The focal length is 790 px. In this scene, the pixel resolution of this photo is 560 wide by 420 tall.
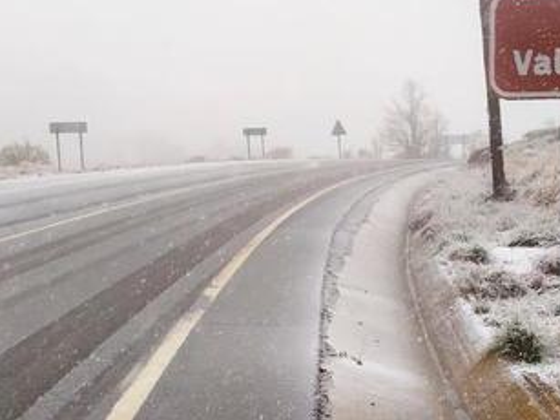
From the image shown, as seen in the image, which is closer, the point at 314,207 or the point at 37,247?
the point at 37,247

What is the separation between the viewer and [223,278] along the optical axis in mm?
8189

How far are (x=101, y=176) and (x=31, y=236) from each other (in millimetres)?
13502

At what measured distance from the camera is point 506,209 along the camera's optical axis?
12501 mm

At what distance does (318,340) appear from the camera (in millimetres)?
5995

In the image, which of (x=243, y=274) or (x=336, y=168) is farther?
(x=336, y=168)

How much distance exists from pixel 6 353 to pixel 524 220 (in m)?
7.91

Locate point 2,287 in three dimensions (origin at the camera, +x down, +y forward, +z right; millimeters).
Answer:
(730, 7541, -2599)

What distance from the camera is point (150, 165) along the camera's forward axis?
3332 cm

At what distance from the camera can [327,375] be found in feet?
17.0

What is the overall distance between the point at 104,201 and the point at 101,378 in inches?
442

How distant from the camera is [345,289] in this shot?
8.15m

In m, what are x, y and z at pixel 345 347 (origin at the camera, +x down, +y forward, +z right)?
(1.05, 5.98, 0.50)

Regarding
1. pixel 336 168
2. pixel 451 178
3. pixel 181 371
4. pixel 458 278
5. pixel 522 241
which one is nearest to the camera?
pixel 181 371

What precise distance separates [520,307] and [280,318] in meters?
1.99

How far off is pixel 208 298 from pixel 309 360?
1977 mm

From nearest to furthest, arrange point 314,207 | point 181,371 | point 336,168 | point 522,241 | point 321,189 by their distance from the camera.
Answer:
1. point 181,371
2. point 522,241
3. point 314,207
4. point 321,189
5. point 336,168

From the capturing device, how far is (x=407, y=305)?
320 inches

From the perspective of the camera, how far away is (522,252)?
8778 mm

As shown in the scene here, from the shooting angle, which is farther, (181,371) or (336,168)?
(336,168)

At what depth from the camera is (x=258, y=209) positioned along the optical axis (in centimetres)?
1493

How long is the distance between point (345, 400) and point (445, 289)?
336cm

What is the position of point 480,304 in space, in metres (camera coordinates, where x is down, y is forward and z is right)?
(0.80, 6.70, 1.72)
